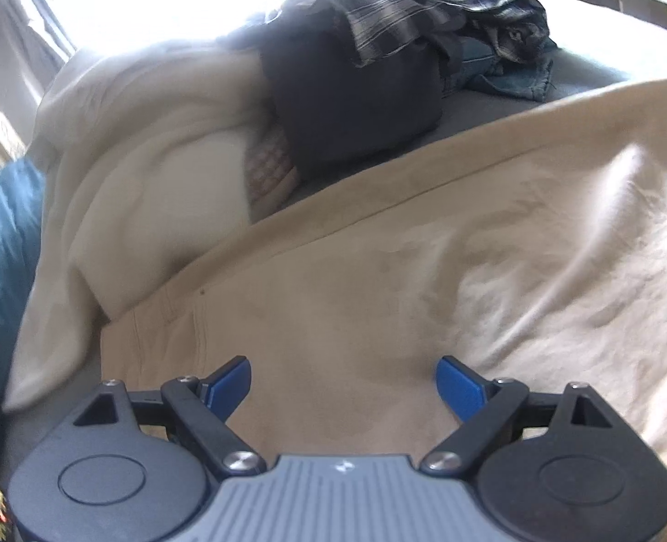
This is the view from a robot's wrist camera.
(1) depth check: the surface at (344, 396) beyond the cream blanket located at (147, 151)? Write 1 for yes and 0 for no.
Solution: 0
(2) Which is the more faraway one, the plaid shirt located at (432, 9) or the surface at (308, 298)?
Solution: The plaid shirt located at (432, 9).
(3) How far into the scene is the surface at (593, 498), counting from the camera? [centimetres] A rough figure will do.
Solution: 4 cm.
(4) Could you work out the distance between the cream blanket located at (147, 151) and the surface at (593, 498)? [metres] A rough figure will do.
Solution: 0.30 m.
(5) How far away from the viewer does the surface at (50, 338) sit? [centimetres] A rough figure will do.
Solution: 25 cm.
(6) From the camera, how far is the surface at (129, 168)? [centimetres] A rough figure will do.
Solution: 23 cm.
